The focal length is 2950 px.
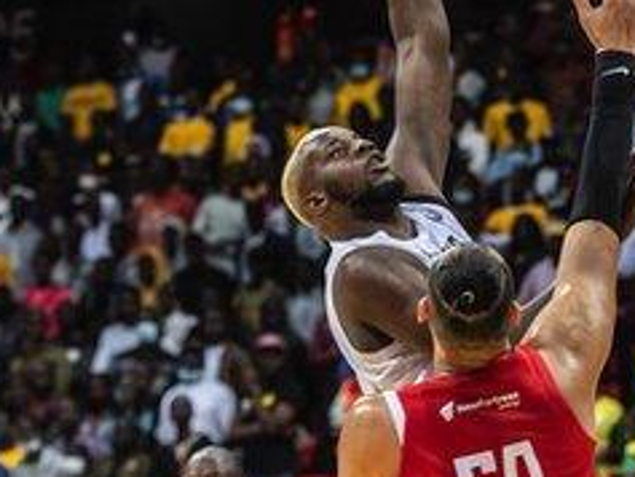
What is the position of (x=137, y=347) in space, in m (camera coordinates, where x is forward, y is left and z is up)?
(18.37, 1.11, -0.67)

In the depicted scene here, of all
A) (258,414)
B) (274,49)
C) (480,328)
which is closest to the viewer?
(480,328)

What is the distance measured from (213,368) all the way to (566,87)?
3461 mm

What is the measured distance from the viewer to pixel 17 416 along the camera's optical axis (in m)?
18.5

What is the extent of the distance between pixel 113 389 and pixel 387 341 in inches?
465

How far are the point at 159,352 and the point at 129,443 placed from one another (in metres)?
0.97

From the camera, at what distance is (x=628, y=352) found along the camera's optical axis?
17.0 metres

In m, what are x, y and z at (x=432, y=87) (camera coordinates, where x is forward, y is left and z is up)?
(7.14, -0.28, 0.37)

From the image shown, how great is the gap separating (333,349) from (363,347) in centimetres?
1134

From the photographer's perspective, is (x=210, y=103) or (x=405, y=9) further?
(x=210, y=103)

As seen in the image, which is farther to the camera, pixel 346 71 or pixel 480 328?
pixel 346 71

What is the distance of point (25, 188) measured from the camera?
69.0ft

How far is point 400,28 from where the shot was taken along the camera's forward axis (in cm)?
724

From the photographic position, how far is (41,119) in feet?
72.8

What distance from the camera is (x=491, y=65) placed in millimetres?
19954

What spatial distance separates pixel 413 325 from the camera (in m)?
6.47

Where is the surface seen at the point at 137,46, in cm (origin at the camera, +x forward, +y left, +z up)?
(2253, 137, 146)

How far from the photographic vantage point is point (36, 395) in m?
18.5

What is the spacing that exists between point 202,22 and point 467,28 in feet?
12.6

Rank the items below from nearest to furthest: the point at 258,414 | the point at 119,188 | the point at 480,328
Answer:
the point at 480,328 → the point at 258,414 → the point at 119,188

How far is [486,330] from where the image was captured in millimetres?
5418

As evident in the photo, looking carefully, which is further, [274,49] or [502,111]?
[274,49]

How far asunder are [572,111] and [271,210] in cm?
206
